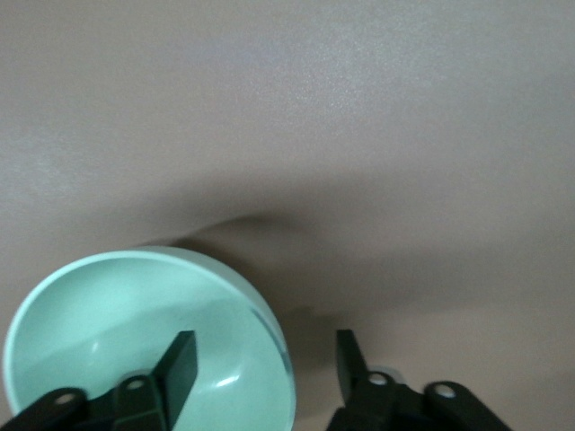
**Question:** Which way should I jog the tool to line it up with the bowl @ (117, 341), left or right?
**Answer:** left

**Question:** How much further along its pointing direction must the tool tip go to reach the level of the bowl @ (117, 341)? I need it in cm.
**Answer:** 3.9

